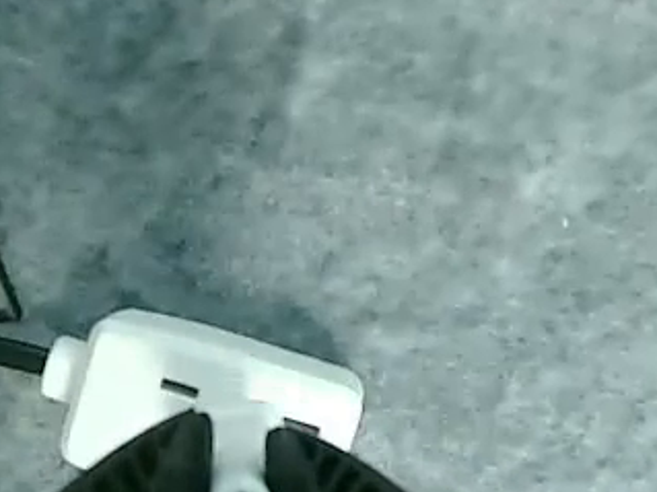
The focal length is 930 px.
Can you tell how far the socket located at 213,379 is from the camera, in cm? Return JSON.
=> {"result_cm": 15.2}
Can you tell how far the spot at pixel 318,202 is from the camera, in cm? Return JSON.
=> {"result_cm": 17.1}
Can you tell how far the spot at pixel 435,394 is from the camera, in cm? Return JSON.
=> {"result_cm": 17.5}
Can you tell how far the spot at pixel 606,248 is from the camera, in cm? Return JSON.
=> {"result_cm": 17.1}
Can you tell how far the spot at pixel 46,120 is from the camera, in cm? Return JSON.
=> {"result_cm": 17.1}
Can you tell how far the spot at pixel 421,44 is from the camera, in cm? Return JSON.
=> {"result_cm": 16.9}
